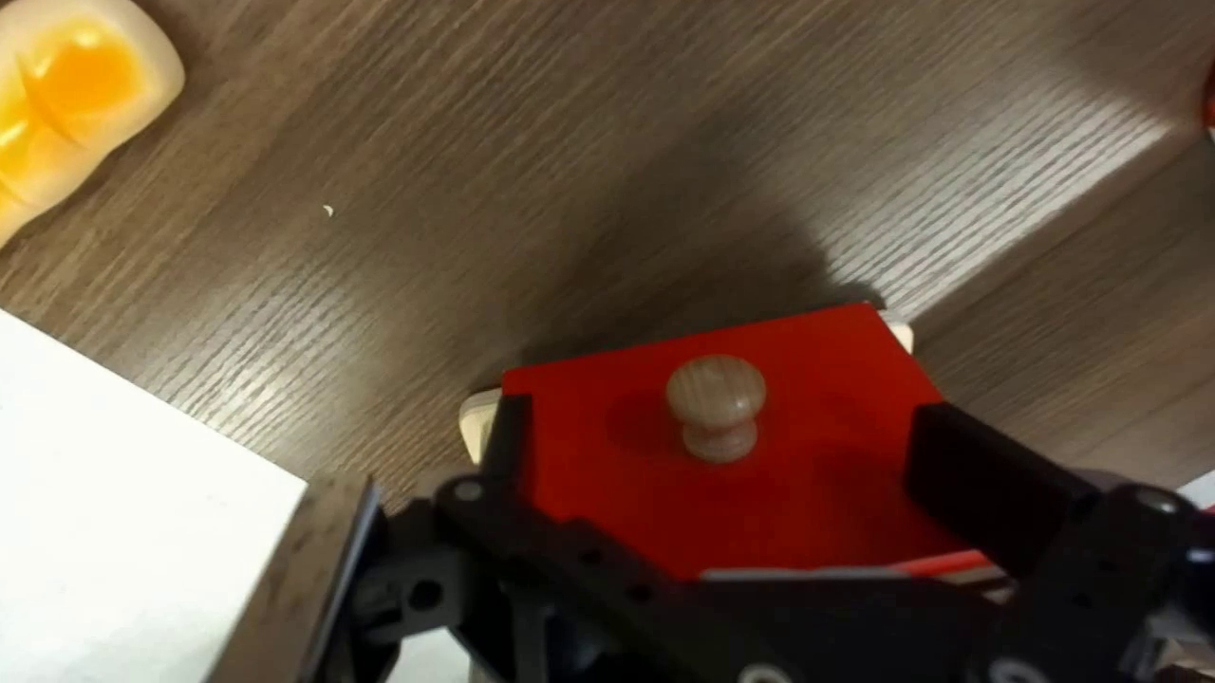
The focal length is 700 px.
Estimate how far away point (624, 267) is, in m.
0.222
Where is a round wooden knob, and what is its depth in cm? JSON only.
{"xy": [717, 394], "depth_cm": 17.1}
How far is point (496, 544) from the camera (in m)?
0.098
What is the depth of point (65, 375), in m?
1.069
